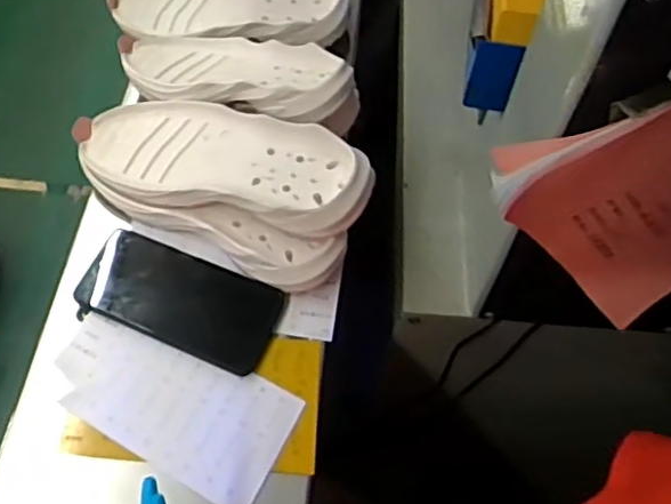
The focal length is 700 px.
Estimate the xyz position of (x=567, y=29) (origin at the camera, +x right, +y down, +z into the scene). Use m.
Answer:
(0.130, -0.127, 0.399)

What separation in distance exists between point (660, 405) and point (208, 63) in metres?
0.553

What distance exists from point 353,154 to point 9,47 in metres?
0.453

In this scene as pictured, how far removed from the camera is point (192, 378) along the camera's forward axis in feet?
1.824

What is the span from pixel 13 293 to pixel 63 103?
22.8 cm

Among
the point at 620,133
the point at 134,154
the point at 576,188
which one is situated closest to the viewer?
the point at 620,133

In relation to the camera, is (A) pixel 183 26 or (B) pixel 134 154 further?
(A) pixel 183 26

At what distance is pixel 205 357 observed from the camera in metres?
0.565

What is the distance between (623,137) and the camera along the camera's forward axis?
1.256 ft

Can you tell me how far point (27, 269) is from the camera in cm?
61.8

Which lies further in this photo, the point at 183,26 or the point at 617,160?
the point at 183,26

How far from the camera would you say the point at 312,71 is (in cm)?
62.9

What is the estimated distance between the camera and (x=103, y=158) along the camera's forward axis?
0.612m

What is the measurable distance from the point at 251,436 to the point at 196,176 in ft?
0.709

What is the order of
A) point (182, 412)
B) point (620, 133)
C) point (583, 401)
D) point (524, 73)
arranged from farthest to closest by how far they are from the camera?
1. point (583, 401)
2. point (182, 412)
3. point (524, 73)
4. point (620, 133)

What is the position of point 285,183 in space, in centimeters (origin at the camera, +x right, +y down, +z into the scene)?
(-4.2, -5.7, 56.7)

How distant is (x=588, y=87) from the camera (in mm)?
380

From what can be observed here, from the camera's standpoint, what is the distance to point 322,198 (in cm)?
55.5

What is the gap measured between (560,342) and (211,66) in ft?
1.424

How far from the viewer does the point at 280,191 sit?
22.21 inches

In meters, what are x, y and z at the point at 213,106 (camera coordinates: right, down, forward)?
(-0.111, -0.132, 0.615)

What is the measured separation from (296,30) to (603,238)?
0.376 metres

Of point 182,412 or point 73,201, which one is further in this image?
point 73,201
